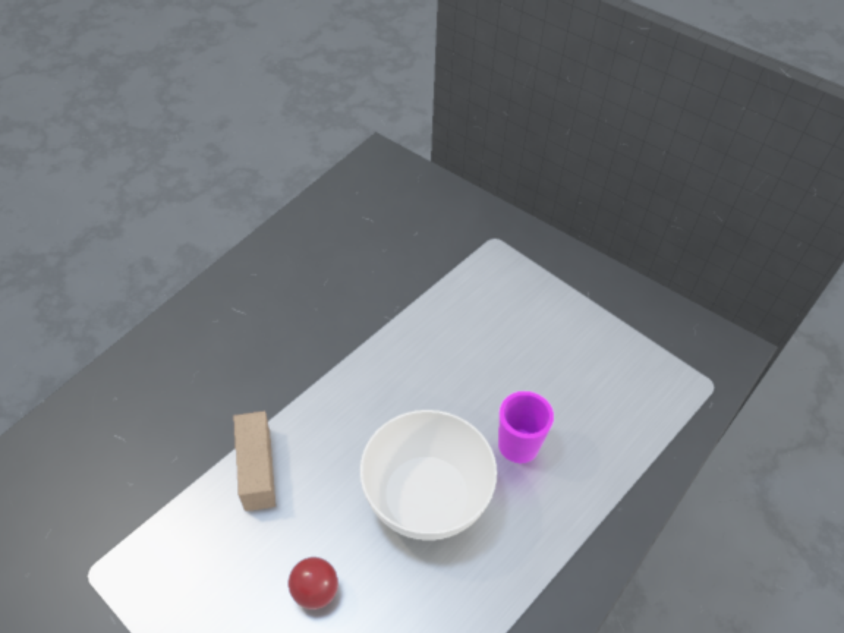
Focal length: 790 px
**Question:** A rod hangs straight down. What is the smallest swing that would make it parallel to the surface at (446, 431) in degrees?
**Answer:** 19

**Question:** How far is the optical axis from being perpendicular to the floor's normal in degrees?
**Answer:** 52

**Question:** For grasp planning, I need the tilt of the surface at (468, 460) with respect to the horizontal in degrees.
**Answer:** 59

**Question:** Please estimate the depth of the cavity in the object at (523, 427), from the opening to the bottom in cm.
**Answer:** 5.6

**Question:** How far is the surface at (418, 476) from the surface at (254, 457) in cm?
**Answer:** 15.1

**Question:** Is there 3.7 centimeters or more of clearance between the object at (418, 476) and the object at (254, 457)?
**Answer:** Yep.

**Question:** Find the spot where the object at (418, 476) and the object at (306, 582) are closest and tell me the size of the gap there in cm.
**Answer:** 5.5

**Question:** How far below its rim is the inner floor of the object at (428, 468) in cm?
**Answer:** 5.0

